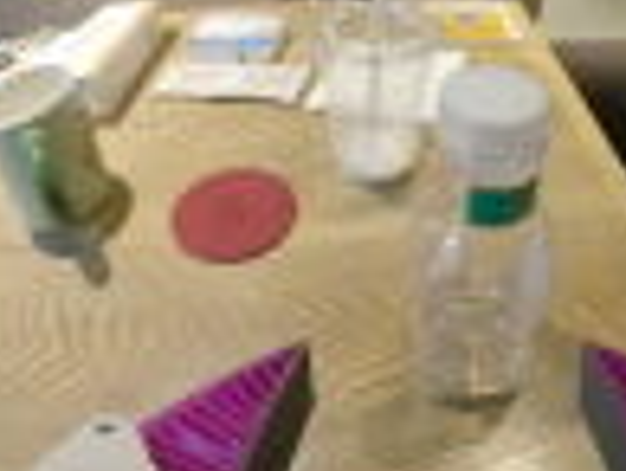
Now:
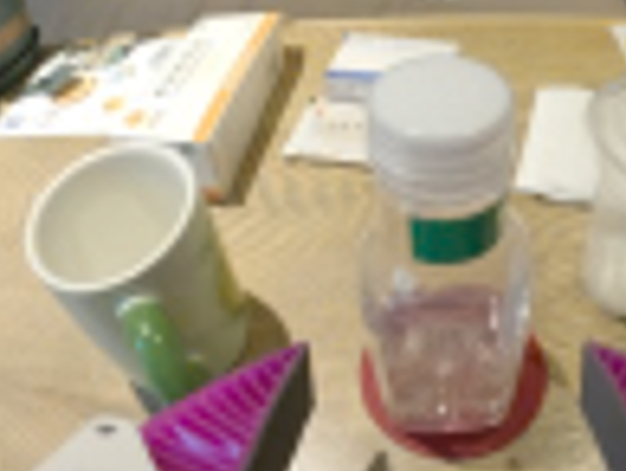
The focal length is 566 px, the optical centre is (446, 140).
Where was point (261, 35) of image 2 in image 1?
[143, 13]
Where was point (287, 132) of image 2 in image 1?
[155, 84]
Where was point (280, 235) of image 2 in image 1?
[140, 141]
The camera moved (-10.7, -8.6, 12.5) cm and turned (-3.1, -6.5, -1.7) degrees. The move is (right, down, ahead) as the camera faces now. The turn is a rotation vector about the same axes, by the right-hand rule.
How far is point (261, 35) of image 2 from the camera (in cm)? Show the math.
In image 1: (143, 13)
Lens distortion: too large to triangulate
Depth by eye ≈ 40.4 cm
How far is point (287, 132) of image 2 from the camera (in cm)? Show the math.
In image 1: (155, 84)
Lens distortion: too large to triangulate
Depth by eye ≈ 39.8 cm
